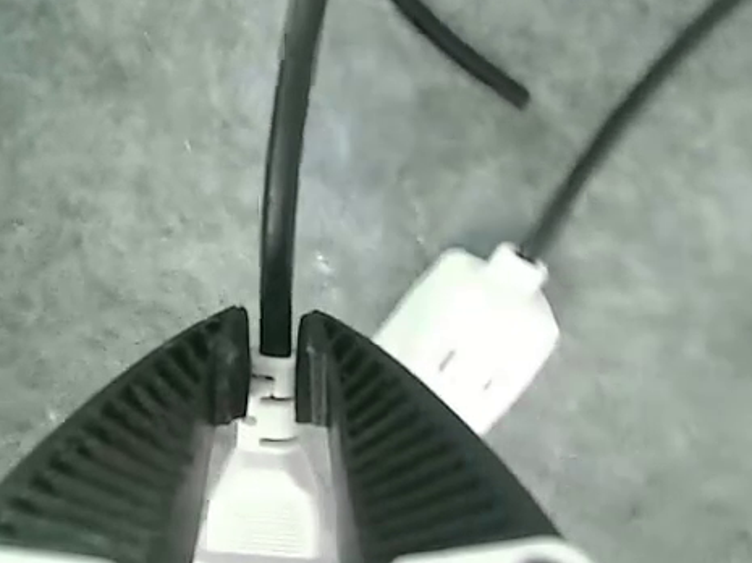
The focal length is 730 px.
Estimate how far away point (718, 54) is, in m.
0.150
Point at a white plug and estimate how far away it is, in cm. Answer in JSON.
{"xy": [474, 329], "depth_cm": 15.5}
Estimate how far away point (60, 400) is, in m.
0.191
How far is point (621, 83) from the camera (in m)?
0.153
